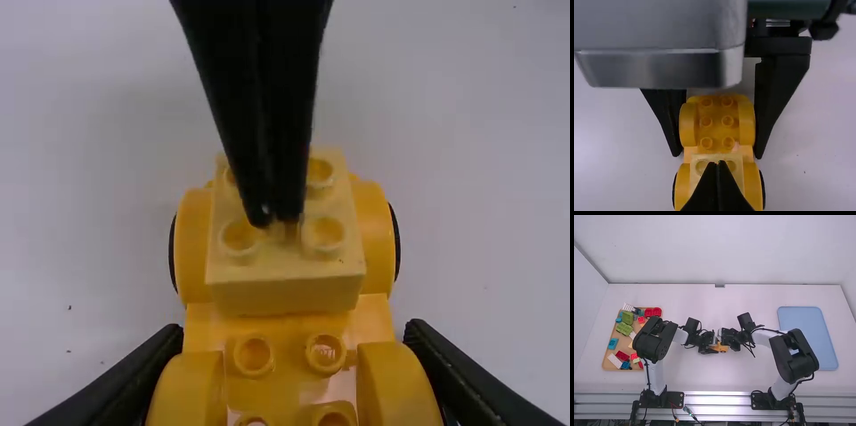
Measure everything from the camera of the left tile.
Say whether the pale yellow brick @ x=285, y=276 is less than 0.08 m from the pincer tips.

Yes.

